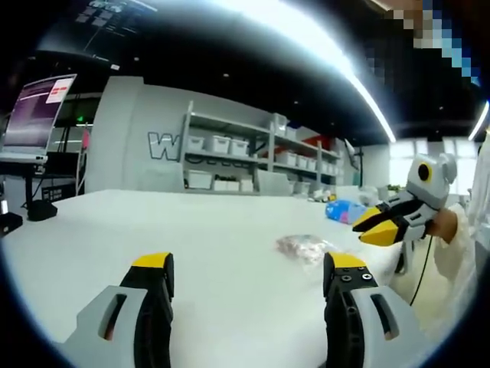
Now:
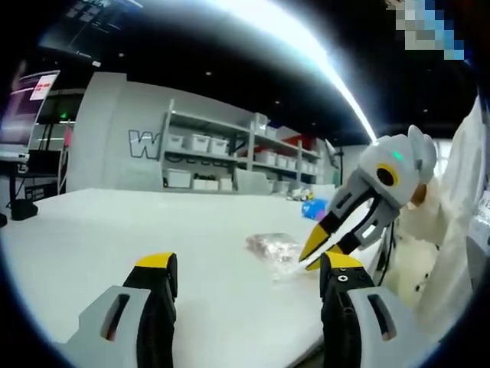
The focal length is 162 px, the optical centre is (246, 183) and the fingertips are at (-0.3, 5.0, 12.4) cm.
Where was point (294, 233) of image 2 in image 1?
[321, 234]
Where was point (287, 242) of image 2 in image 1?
[317, 243]
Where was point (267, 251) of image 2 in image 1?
[299, 252]
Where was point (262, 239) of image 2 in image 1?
[293, 240]
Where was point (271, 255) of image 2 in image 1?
[303, 256]
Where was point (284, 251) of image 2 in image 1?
[315, 252]
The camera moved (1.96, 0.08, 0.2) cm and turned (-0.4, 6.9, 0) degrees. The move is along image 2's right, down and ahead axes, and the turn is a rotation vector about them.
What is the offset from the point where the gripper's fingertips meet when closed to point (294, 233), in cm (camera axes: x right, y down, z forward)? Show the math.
Same point in image 1: (321, 234)
Lens distortion: too large to triangulate
Estimated depth: about 35.9 cm
Right of the camera: about 11.2 cm
Down from the camera: about 11.8 cm
From the fingertips = (right, down, depth) - fingertips = (11.2, 11.8, 35.9) - (-0.3, 5.0, 12.4) = (11.5, 6.8, 23.5) cm
Between the fingers? no
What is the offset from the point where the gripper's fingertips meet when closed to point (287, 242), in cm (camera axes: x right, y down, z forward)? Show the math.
Same point in image 1: (317, 243)
Lens distortion: too large to triangulate
Estimated depth: about 23.8 cm
Right of the camera: about 6.4 cm
Down from the camera: about 9.3 cm
From the fingertips = (right, down, depth) - fingertips = (6.4, 9.3, 23.8) - (-0.3, 5.0, 12.4) = (6.7, 4.3, 11.4) cm
Between the fingers? no
